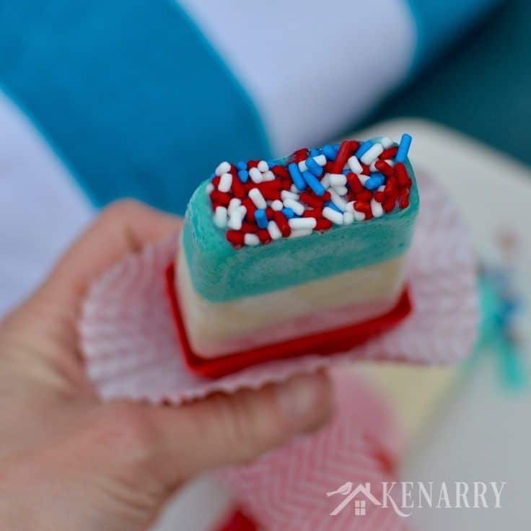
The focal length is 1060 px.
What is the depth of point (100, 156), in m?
0.38
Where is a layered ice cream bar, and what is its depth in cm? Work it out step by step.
Pixel: (296, 244)
Endpoints: (181, 312), (413, 177)
Size in pixels = √((413 - 181)² + (312 - 177)²) = 268 px
Physical size ≈ 6.0 cm
Depth = focal length · physical size / size in pixels = 1060 · 6.0 / 268 = 23.7 cm
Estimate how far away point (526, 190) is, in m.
0.39
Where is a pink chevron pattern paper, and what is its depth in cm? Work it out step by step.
Pixel: (154, 346)
Endpoints: (82, 349), (475, 286)
Size in pixels = √((475 - 82)² + (349 - 286)²) = 398 px
Physical size ≈ 10.8 cm
Depth = focal length · physical size / size in pixels = 1060 · 10.8 / 398 = 28.8 cm
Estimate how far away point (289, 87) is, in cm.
39.9
